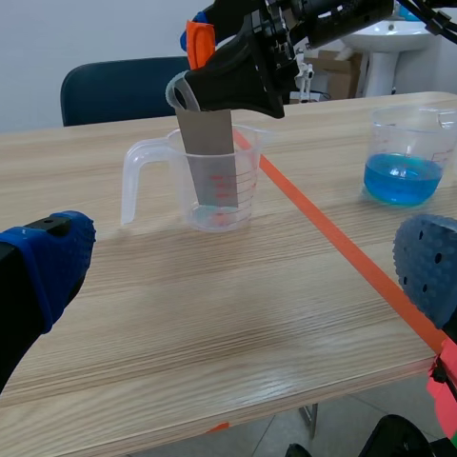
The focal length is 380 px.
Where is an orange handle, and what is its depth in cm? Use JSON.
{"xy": [199, 40], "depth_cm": 32.4}
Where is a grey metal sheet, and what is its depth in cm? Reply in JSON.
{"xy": [206, 157], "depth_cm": 30.4}
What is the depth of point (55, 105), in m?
1.17
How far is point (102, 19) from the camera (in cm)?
120.1
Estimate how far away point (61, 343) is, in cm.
25.9
